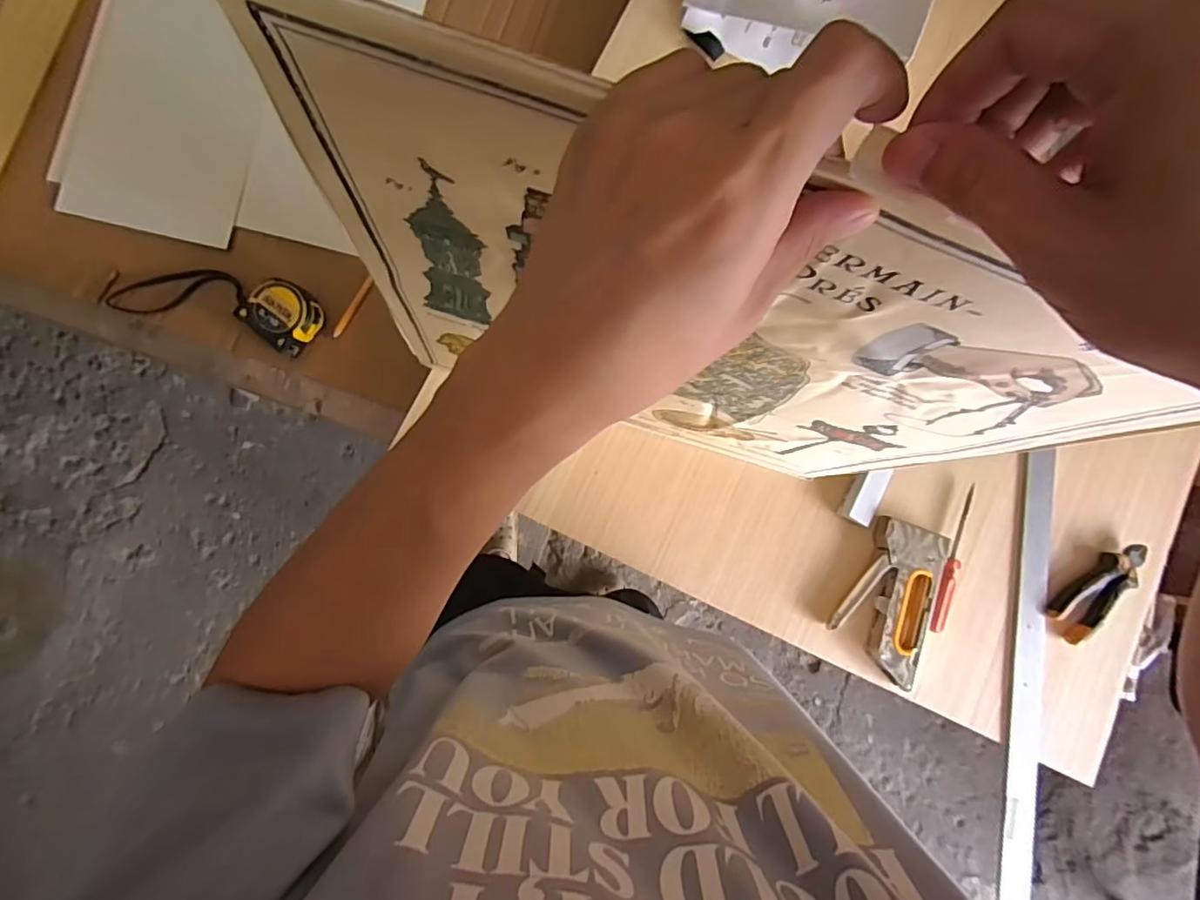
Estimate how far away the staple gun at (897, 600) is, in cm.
64.8
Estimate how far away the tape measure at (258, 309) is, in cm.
60.2
